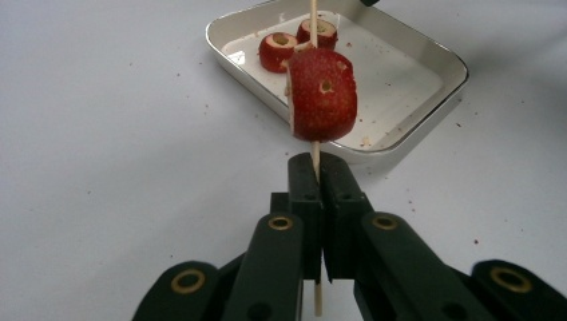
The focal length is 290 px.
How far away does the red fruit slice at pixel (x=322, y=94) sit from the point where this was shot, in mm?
About 82 mm

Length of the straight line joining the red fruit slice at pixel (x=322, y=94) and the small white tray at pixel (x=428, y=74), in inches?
About 7 in

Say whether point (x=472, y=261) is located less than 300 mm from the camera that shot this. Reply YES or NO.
YES

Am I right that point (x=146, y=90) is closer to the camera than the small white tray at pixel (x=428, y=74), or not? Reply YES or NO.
YES

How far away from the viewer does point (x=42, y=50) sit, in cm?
About 19 cm

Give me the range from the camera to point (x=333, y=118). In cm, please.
About 8 cm

